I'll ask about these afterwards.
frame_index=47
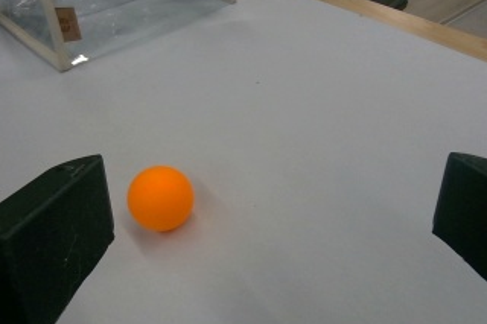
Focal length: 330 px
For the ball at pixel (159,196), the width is 0.040 m.
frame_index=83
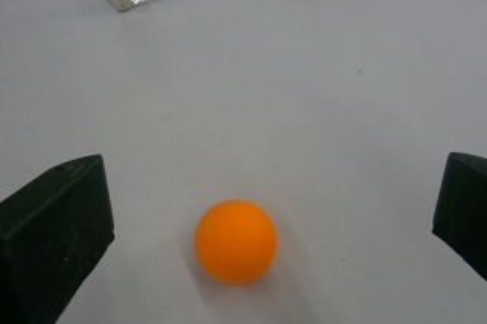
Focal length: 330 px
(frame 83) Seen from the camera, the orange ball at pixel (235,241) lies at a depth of 0.149 m.
